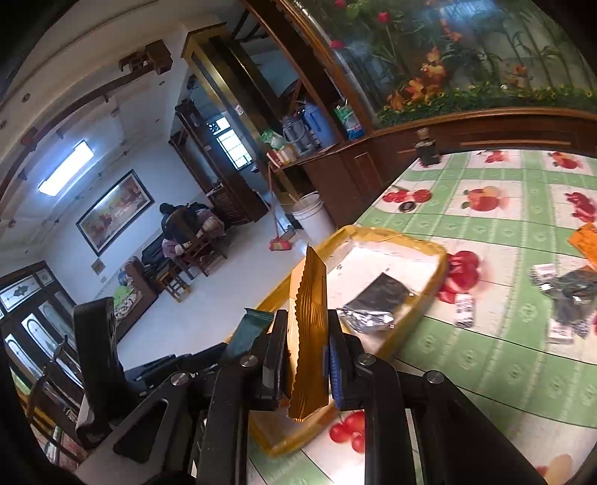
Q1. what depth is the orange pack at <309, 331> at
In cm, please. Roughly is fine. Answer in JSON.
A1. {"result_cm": 9}

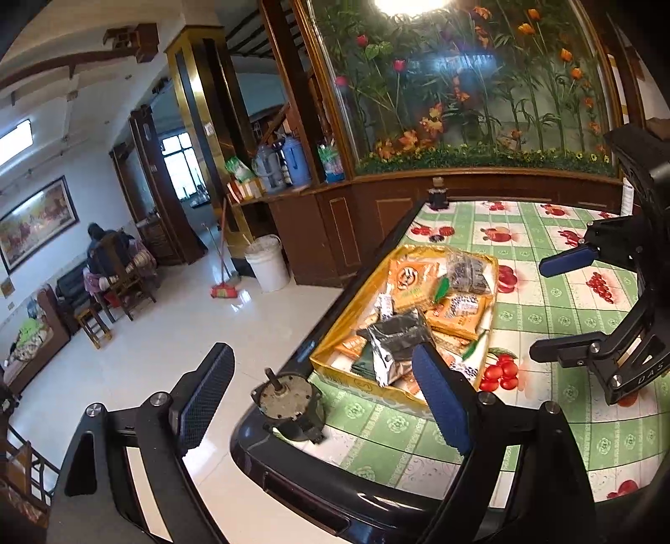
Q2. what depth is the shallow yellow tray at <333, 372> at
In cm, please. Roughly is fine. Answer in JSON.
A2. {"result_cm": 27}

